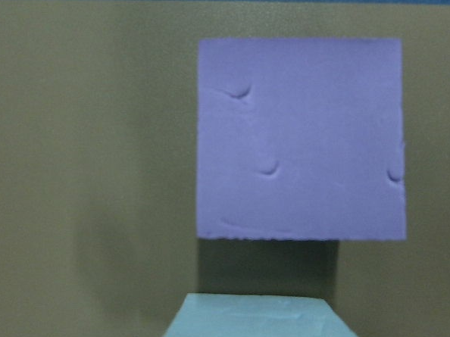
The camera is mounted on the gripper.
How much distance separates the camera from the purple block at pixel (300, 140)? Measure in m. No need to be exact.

Somewhere near 0.10 m.

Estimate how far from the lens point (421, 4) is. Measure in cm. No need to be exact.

16 cm.

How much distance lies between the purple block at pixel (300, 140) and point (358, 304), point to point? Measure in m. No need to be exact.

Roughly 0.10 m in a straight line.

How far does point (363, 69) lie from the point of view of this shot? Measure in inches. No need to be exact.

About 4 in from the camera.

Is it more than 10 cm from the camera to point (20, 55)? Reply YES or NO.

YES

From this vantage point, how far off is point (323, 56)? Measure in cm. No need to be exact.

Roughly 10 cm.

